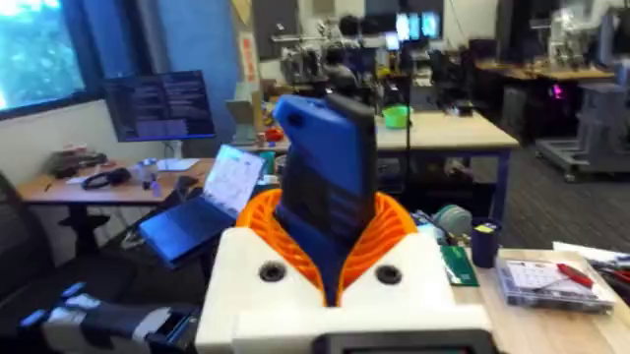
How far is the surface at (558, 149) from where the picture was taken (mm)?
about 3642 millimetres

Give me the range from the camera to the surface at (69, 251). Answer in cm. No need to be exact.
about 219 centimetres

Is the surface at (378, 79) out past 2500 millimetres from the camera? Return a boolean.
true

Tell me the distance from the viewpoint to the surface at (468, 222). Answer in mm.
about 1177 millimetres

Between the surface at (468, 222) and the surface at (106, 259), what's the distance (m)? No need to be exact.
about 1.70 metres

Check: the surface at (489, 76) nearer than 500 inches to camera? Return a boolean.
true

